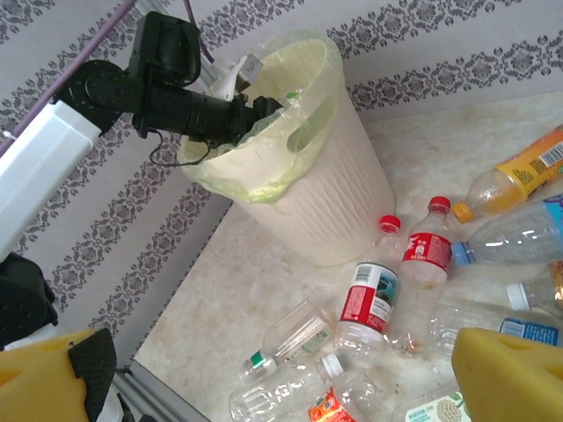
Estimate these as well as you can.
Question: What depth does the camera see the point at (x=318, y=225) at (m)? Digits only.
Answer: 0.527

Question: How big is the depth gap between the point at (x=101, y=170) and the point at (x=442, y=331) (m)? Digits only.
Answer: 0.329

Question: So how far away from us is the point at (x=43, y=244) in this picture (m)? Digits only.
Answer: 0.700

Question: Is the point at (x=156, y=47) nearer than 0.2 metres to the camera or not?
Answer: No.

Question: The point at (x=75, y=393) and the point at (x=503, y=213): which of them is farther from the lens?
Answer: point at (x=503, y=213)

